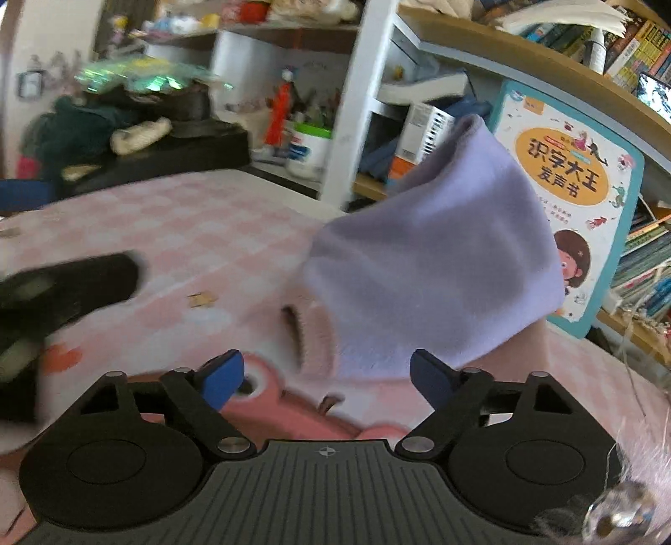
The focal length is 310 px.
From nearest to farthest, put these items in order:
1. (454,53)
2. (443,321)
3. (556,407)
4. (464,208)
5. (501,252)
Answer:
(556,407)
(443,321)
(501,252)
(464,208)
(454,53)

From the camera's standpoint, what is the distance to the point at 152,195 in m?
0.353

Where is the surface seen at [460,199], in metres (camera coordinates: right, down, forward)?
(0.116, -0.070, 0.247)

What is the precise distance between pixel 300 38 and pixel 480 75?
39.1cm

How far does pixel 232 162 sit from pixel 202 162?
7.3 centimetres

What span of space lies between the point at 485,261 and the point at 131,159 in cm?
46.6

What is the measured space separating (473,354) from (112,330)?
23.4 cm

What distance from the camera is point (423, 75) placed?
540 millimetres

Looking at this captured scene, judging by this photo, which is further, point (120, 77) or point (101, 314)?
point (120, 77)

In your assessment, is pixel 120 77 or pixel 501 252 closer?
pixel 501 252

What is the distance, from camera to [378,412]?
0.548 feet

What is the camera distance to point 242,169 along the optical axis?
54.6cm

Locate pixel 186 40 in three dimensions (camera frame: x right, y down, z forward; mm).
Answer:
(-398, -688, 635)

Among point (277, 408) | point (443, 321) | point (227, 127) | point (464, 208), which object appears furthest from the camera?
point (227, 127)

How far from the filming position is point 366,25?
327 millimetres

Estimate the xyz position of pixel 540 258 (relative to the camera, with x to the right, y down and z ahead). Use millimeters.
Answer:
(169, -17, 205)

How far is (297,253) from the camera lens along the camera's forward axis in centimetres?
30.8

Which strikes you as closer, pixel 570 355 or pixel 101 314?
pixel 101 314

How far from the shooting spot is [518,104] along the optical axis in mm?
314

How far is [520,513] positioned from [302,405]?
0.139 meters

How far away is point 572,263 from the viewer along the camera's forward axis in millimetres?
304

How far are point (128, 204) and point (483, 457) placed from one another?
0.398 meters

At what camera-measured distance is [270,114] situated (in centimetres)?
60.7
